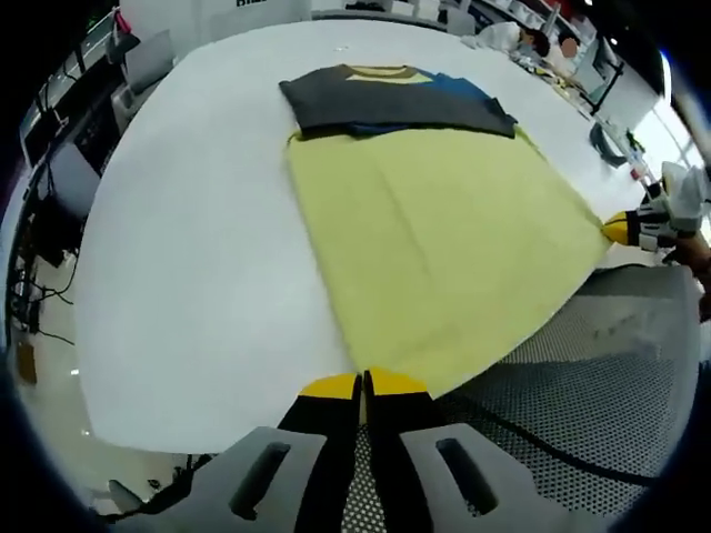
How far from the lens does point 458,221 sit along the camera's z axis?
185 millimetres

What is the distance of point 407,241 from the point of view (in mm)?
172

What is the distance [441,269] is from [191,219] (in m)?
0.211

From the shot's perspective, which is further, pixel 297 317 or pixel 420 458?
pixel 297 317

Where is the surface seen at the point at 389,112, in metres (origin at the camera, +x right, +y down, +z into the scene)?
(0.033, -0.178, 0.228)

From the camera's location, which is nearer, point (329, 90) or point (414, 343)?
point (414, 343)

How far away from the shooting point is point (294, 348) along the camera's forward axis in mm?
138

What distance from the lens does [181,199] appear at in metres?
0.169

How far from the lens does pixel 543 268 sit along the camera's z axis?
0.180 metres

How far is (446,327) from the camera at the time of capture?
0.151 m

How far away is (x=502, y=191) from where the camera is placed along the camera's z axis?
8.20 inches

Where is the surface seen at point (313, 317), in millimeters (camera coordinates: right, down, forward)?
(-30, 32, 147)

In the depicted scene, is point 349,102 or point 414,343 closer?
point 414,343

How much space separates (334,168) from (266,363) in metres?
0.164

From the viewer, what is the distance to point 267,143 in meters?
0.200

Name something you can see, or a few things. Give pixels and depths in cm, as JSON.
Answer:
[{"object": "dark shirt", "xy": [389, 101], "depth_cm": 24.0}, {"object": "yellow garment", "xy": [444, 243], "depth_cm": 17.5}, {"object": "white counter", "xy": [189, 278], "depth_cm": 14.5}]

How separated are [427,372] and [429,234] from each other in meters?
0.102

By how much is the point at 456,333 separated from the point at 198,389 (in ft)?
0.608
